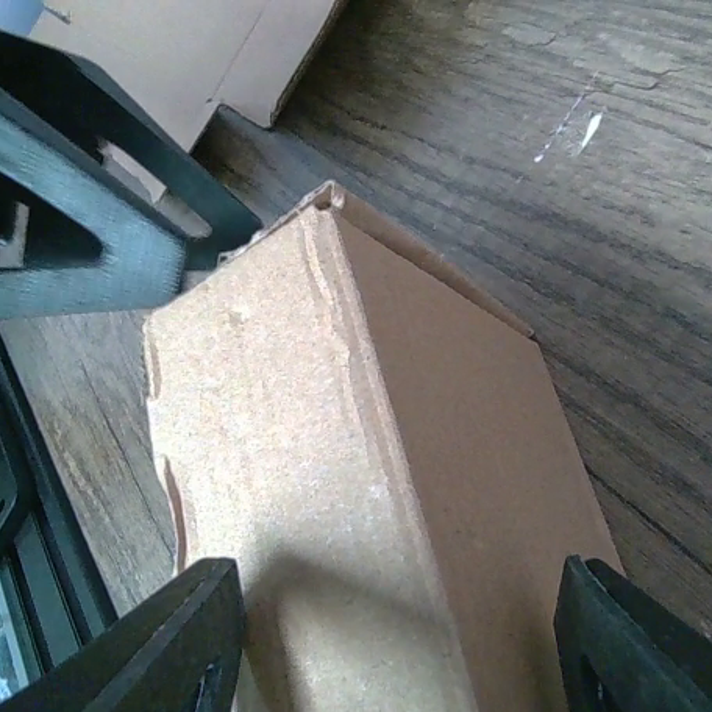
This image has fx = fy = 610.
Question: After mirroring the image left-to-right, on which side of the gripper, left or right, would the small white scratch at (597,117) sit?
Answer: Left

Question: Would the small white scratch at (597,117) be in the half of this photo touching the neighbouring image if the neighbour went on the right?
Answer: Yes

